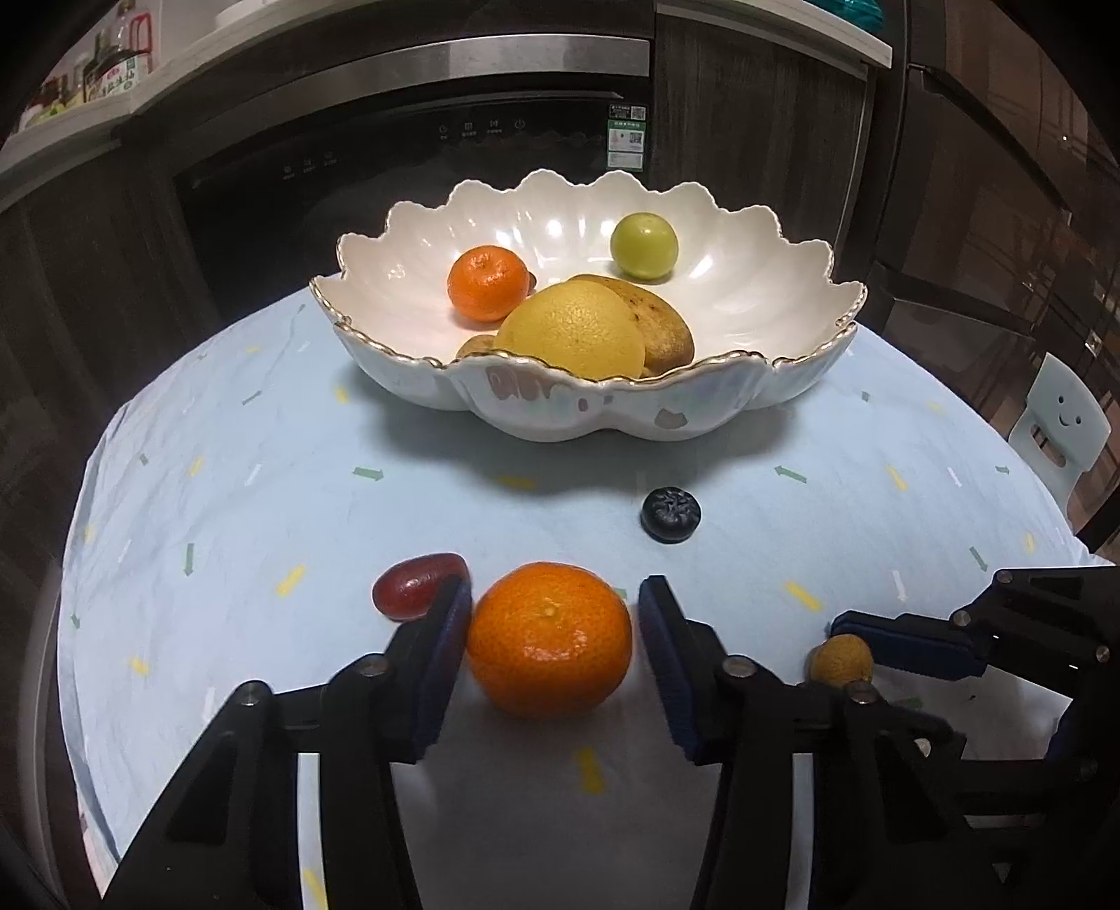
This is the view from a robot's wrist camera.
Carrying the dark blueberry-like fruit located at (670, 513) to the blue cloth located at (227, 548) means a horizontal move to the left in the frame.
Looking at the image, the white scalloped bowl located at (760, 304) is positioned relative to the blue cloth located at (227, 548) in this vertical direction: up.
the on-screen vertical direction for getting the white scalloped bowl located at (760, 304) to the dark red date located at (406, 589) is down
The dark red date is placed, relative to the blue cloth located at (227, 548), to the right in this shot.
If the white scalloped bowl located at (760, 304) were picked up and set down at the blue cloth located at (227, 548), it would have traveled across the image to the left.
